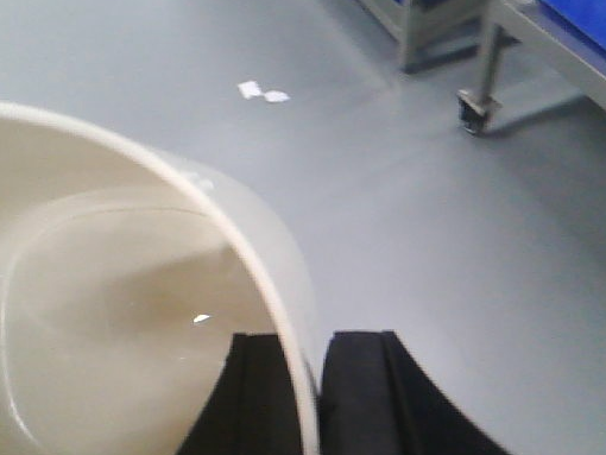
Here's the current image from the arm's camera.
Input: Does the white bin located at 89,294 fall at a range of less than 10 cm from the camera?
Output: no
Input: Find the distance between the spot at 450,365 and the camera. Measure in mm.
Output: 1145
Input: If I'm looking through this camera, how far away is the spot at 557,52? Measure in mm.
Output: 1213
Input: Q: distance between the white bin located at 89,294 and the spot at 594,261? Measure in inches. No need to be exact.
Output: 50
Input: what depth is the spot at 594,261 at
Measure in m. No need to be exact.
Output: 1.27
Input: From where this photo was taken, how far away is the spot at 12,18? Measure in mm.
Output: 2068
